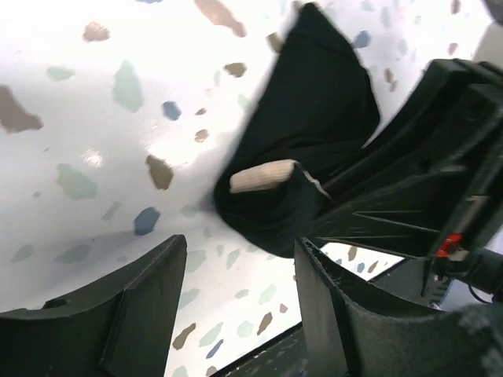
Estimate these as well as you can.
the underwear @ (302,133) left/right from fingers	Right by 3.8 cm.
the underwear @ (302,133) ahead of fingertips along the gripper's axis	7.6 cm.
